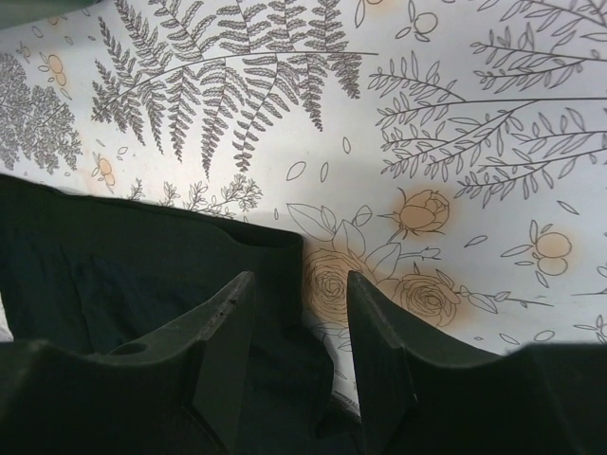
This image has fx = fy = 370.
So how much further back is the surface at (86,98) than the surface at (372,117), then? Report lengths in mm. 66 millimeters
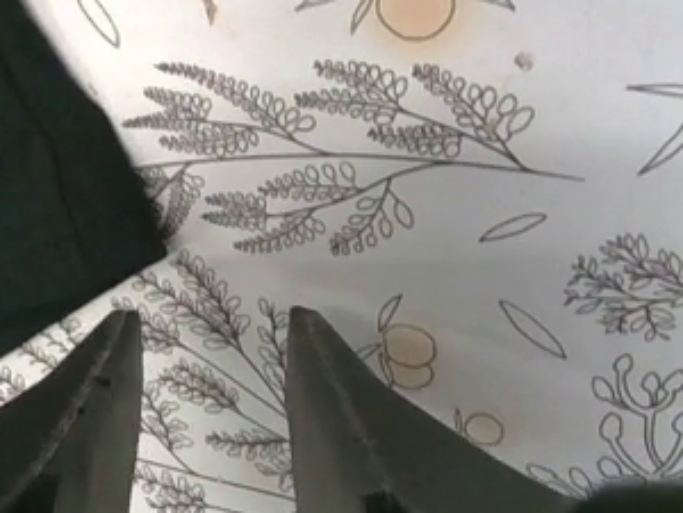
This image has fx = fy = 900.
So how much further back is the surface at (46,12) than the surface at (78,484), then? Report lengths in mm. 70 millimeters
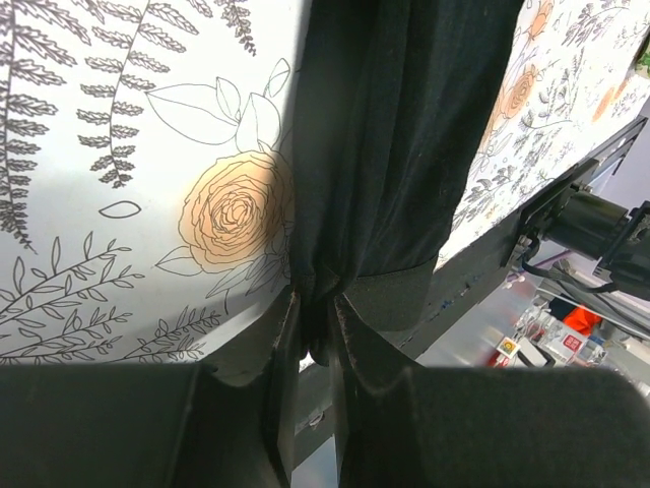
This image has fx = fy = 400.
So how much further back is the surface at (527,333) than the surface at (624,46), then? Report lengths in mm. 444 millimeters
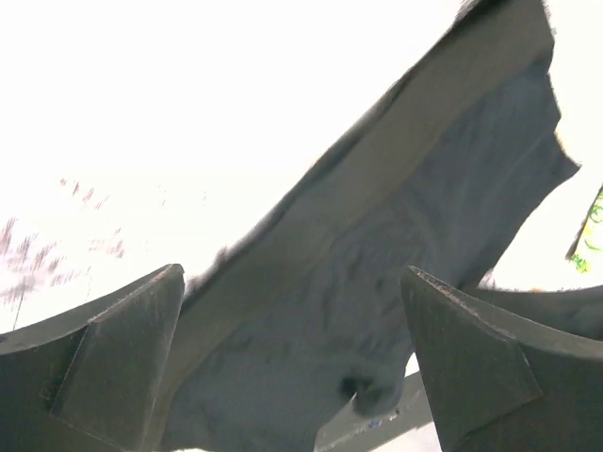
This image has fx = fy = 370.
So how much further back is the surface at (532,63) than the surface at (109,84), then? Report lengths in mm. 98 millimeters
